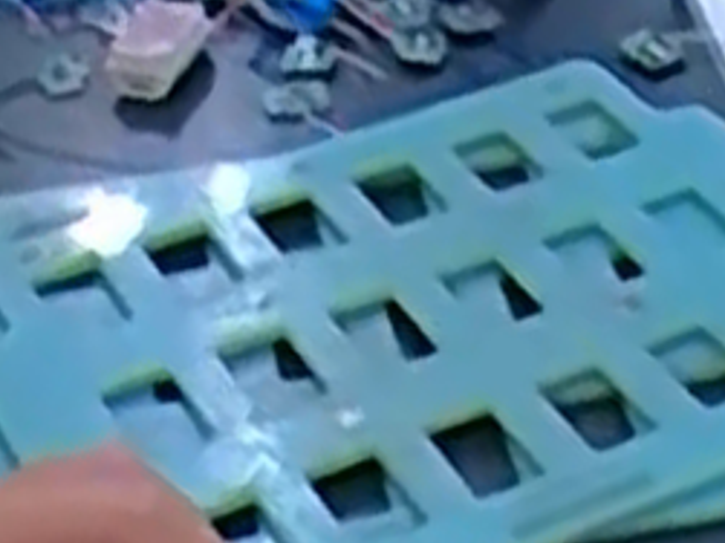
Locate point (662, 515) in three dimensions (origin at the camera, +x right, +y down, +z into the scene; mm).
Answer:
(71, 58, 499)

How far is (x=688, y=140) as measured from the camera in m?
0.63

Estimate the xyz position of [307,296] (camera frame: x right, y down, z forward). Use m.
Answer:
(-0.015, 0.007, 0.585)

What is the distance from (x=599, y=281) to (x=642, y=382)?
0.143 ft

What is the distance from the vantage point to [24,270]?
60.4 centimetres

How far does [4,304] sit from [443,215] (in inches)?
4.84

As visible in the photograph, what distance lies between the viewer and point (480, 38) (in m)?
0.70

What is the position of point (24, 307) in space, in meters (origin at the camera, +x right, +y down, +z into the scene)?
(-0.091, 0.010, 0.587)

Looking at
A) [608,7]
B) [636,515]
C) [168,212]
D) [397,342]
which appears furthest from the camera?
[608,7]

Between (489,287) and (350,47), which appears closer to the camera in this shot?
(489,287)

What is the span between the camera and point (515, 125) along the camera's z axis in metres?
0.64

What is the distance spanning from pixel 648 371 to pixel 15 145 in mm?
226

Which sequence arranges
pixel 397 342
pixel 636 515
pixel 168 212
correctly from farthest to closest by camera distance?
pixel 168 212 > pixel 397 342 > pixel 636 515

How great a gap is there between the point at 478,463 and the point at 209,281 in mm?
112

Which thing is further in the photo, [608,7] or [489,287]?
[608,7]

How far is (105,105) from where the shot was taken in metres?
0.69

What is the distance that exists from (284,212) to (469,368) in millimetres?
97

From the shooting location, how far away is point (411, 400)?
542mm

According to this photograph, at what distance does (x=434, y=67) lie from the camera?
0.68 m

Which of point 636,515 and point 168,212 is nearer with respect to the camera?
point 636,515

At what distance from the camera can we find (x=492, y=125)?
64.6cm

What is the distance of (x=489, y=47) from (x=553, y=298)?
0.473 feet

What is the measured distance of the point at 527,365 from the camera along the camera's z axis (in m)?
0.55
